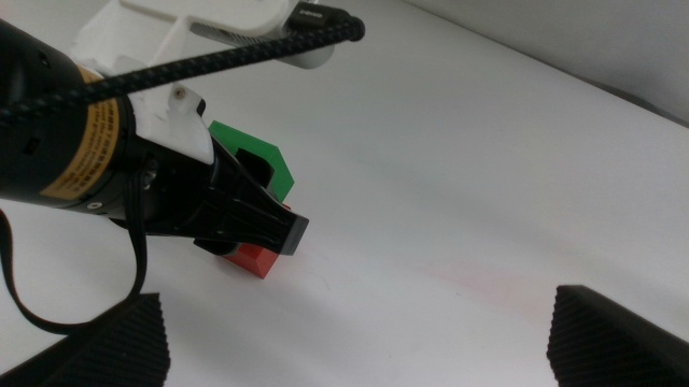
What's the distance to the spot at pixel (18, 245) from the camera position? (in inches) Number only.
16.5
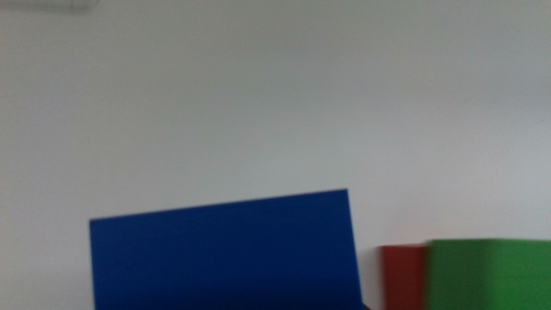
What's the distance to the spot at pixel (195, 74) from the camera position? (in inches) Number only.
9.4
